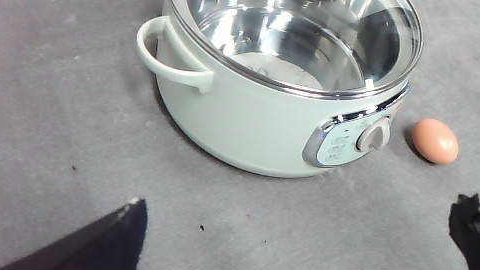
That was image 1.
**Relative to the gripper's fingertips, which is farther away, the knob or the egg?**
the egg

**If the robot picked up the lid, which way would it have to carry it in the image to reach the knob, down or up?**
down

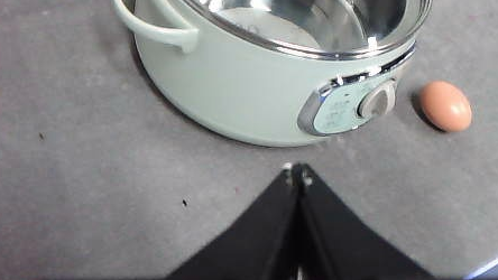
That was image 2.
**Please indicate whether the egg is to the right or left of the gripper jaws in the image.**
right

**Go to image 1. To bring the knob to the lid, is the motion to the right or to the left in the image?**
left

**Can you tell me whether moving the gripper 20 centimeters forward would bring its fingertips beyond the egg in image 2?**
nope

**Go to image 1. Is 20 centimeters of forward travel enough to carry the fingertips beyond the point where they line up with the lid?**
nope

